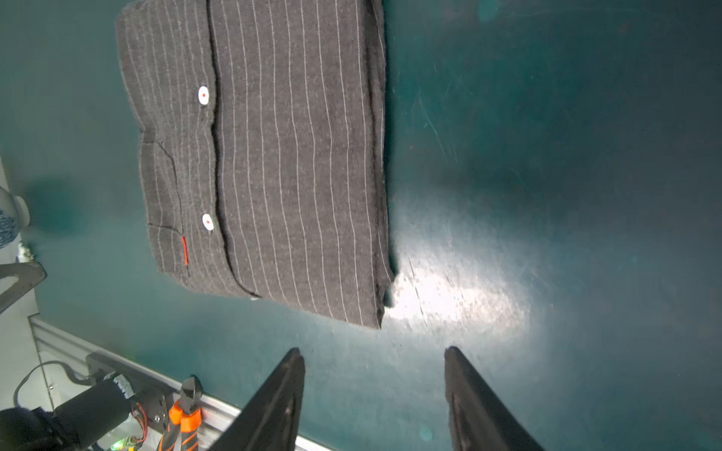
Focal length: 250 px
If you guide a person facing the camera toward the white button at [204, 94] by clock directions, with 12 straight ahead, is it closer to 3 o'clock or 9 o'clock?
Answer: 3 o'clock
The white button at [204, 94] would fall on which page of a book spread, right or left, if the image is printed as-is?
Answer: left
